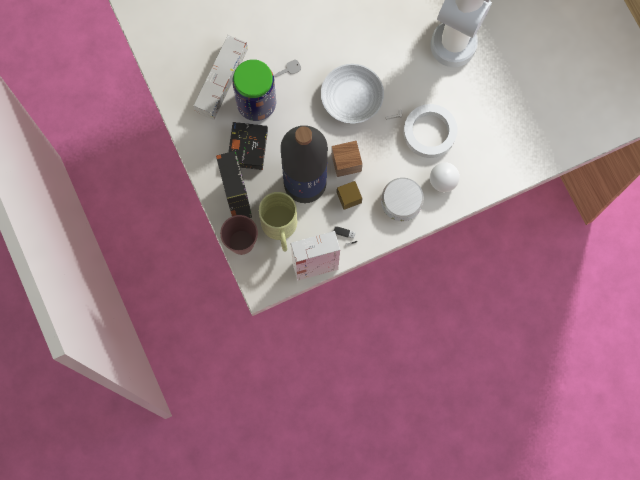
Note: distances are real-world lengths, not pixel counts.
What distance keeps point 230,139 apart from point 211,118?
7.3cm

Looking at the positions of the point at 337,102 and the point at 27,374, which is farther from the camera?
the point at 27,374

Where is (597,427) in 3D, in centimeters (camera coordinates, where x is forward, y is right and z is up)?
(309.4, 77.2, -52.1)

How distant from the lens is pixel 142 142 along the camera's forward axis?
3275 mm

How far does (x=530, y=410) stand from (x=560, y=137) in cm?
105.2

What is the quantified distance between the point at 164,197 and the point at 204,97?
988 millimetres

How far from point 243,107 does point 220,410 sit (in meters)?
1.14

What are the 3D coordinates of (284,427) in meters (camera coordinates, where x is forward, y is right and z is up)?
(3.090, -0.099, -0.521)

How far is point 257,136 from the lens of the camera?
2281mm

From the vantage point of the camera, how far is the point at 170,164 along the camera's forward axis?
128.37 inches

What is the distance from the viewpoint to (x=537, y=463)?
3.07m

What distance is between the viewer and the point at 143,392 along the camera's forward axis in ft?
8.67

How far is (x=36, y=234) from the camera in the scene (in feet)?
6.71

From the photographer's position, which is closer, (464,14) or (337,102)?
(464,14)

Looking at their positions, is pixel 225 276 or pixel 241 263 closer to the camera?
pixel 241 263

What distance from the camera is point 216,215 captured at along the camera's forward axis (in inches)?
89.44

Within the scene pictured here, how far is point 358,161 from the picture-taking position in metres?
2.25
